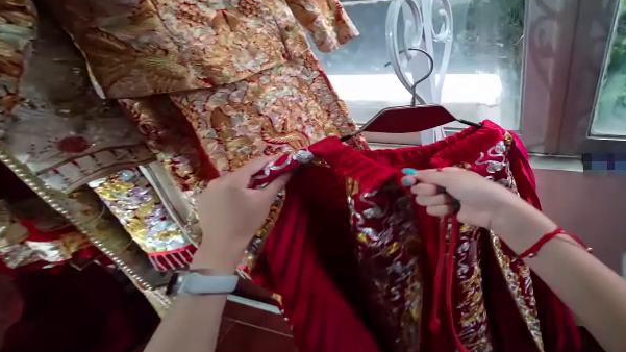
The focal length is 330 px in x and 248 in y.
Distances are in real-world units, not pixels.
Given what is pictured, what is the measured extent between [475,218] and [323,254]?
0.215 meters

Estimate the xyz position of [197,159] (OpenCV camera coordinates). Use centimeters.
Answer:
(-16.3, -3.8, 56.7)

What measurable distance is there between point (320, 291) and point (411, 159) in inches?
9.16

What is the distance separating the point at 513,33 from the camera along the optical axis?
52.5 centimetres

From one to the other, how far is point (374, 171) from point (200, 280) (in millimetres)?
194

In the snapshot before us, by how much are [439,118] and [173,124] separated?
1.180 feet

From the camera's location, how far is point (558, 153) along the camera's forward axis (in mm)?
691

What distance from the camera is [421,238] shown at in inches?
17.30

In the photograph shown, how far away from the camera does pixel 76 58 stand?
0.465 m

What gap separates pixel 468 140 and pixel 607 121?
0.478 metres

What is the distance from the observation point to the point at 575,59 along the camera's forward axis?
0.494 meters

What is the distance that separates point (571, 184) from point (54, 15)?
942 millimetres

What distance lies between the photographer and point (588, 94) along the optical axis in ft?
1.781

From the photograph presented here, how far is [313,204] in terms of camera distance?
0.438 m

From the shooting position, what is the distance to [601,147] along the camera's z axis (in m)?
0.636

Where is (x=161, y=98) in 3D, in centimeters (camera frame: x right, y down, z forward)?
(-19.2, -13.8, 49.1)

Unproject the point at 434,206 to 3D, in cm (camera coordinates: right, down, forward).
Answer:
(11.9, 4.3, 33.2)

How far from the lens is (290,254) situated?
440 millimetres
